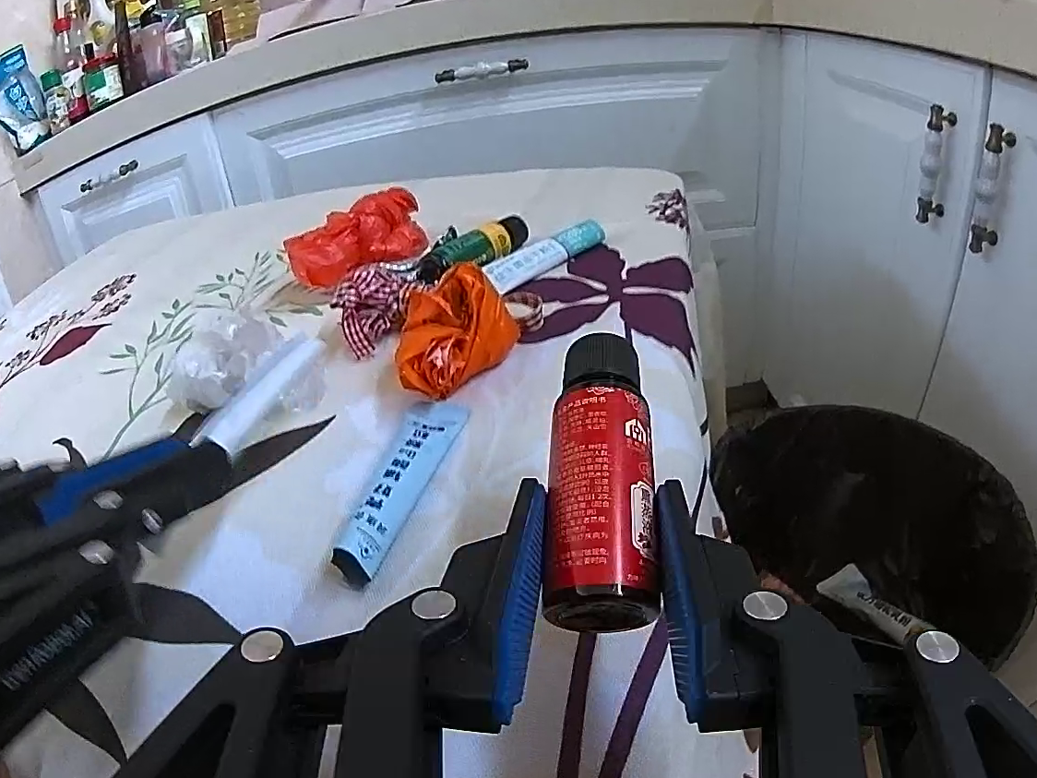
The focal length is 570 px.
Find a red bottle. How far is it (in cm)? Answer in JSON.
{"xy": [601, 491], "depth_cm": 11.2}
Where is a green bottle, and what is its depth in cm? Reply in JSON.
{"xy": [475, 241], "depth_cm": 29.9}
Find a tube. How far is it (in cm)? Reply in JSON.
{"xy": [868, 604], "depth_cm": 41.3}
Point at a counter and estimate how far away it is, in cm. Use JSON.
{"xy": [507, 9], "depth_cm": 60.0}
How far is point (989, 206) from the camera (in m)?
0.39
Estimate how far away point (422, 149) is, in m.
0.69
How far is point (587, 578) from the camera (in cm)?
10.0
